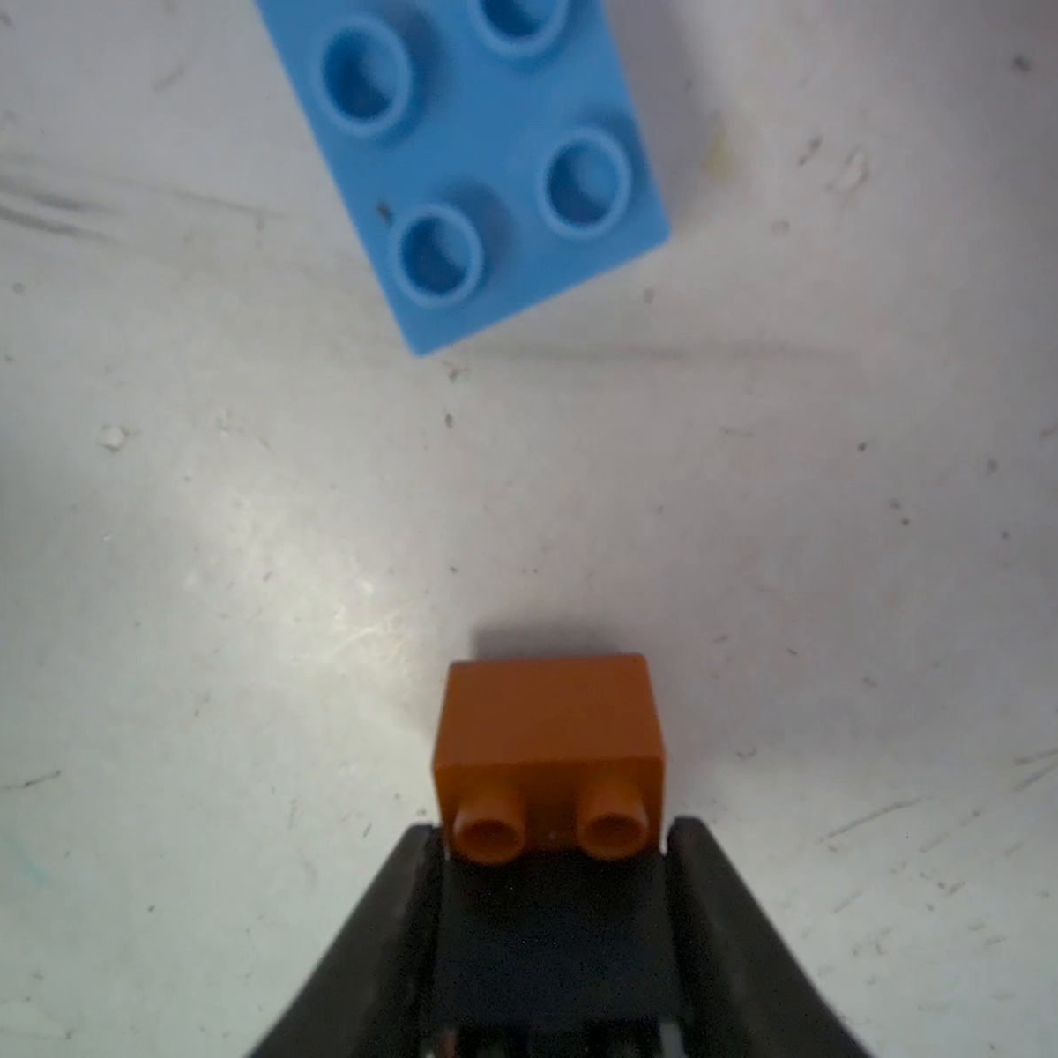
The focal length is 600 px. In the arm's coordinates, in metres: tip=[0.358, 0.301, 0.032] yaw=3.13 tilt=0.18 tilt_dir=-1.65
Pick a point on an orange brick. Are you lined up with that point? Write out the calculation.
Orange brick: pixel (552, 723)
Going straight down, the gripper lands at: (551, 785)
Gap right in the picture: about 0.000 m
Gap up in the picture: about 0.026 m
Picture right, in the arm's axes = (cos(yaw), sin(yaw)) = (cos(3.13), sin(3.13)) = (-1.000, 0.012)
Picture up, in the arm's axes = (-sin(yaw), cos(yaw)) = (-0.012, -1.000)
Move = gap right * picture right + gap up * picture up = 0.000 * (-1.000, 0.012) + 0.026 * (-0.012, -1.000) = (0.000, -0.026) m
Target = tip + move = (0.358, 0.301) + (0.000, -0.026) = (0.358, 0.275) m
Length of the move = sqrt(0.000^2 + (-0.026)^2) = 0.026 m
Lined up (within 0.02 m)? 0.026 >= 0.02, so no
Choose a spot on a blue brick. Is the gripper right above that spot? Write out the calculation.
Blue brick: pixel (492, 164)
Going straight down, the gripper lands at: (551, 785)
Gap right in the picture: about -0.007 m
Gap up in the picture: about 0.090 m
Picture right, in the arm's axes = (cos(yaw), sin(yaw)) = (cos(3.13), sin(3.13)) = (-1.000, 0.012)
Picture up, in the arm's axes = (-sin(yaw), cos(yaw)) = (-0.012, -1.000)
Move = gap right * picture right + gap up * picture up = -0.007 * (-1.000, 0.012) + 0.090 * (-0.012, -1.000) = (0.006, -0.090) m
Target = tip + move = (0.358, 0.301) + (0.006, -0.090) = (0.364, 0.211) m
Length of the move = sqrt(0.006^2 + (-0.090)^2) = 0.090 m
Lined up (within 0.02 m)? 0.090 >= 0.02, so no
